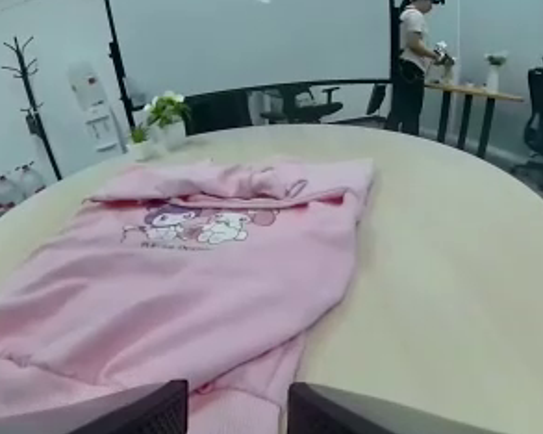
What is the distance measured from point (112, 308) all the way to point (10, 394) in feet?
0.31

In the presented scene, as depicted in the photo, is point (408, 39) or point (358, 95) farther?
point (358, 95)

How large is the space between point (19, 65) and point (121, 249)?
3148mm

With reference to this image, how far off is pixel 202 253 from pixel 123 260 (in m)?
0.08

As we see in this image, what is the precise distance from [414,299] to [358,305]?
0.150 feet

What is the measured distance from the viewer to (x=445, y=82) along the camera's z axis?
2.23 m

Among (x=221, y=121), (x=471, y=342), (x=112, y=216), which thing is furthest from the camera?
(x=221, y=121)

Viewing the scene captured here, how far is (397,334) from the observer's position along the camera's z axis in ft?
0.57

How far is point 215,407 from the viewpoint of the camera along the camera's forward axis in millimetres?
123

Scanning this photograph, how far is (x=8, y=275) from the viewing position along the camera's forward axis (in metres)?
0.26

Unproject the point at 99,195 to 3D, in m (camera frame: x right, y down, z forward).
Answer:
(-0.262, -0.038, 0.385)

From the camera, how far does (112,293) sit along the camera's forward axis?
21.0cm

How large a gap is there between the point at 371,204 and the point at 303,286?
189 millimetres

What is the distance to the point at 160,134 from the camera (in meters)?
0.69

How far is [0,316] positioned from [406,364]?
325 millimetres

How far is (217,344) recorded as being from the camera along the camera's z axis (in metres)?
0.15

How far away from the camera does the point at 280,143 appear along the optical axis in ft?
2.14

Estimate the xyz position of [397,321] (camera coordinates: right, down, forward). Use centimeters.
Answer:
(9.1, 7.3, 18.5)

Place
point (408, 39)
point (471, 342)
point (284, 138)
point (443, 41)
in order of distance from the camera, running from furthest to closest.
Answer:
1. point (443, 41)
2. point (408, 39)
3. point (284, 138)
4. point (471, 342)

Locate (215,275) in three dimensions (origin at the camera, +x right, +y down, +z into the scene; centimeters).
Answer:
(-4.3, 4.5, 21.1)

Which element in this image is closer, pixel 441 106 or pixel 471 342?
pixel 471 342

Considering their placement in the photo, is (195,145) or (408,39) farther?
(408,39)

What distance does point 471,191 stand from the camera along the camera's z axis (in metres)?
0.37
